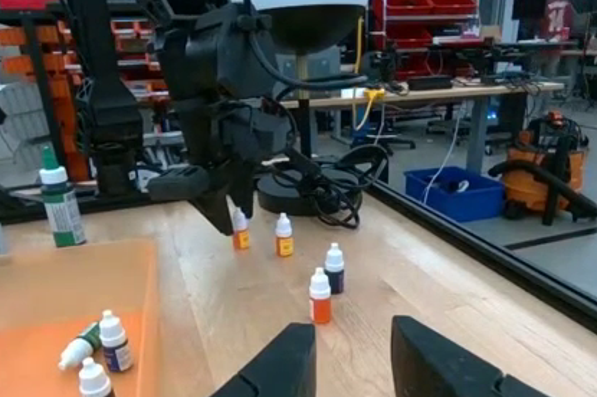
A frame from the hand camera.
How far left/right must the TCP travel to sit in line with the tiny white-topped bottle at (115, 350)?
That's 15.4 centimeters left.

The tiny white-topped bottle at (115, 350): does the gripper go up or down in its camera picture to point straight at it?
The answer is down.

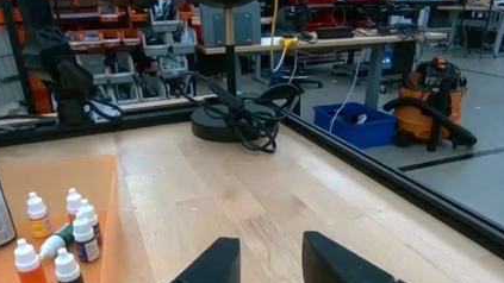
How far left/right must the TCP travel to sit in line with the tiny white-topped bottle at (37, 208)?
That's 20.7 centimeters left.

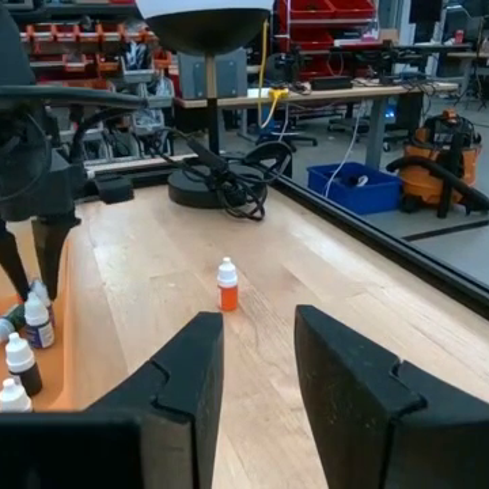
How far left/right must the TCP travel to sit in line with the tiny white-topped bottle at (14, 400)?
That's 12.7 centimeters left.

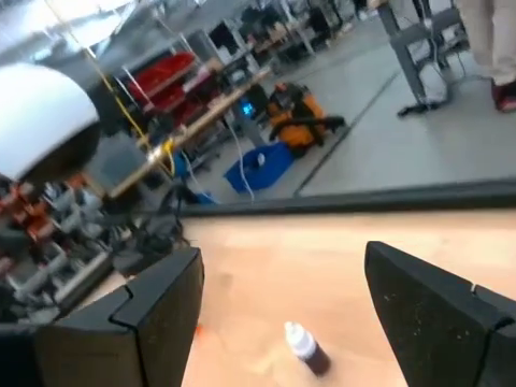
How far left/right must the TCP travel to sit in line with the tiny bottle?
That's 2.8 centimeters right.

